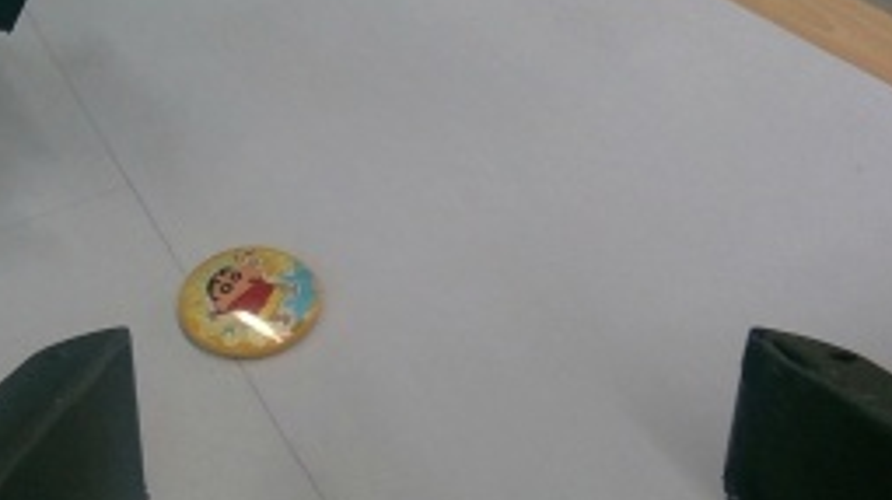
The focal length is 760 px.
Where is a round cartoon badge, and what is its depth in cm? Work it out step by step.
Location: (250, 298)
Edge pixels: (180, 300), (320, 300)
Span in the image = 320 - 180 = 140 px
Actual span ≈ 4.4 cm
Depth = focal length × actual span / span in the image = 760 × 4.4 / 140 = 23.9 cm
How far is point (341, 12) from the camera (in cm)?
35.8
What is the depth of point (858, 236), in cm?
26.3
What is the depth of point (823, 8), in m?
0.394
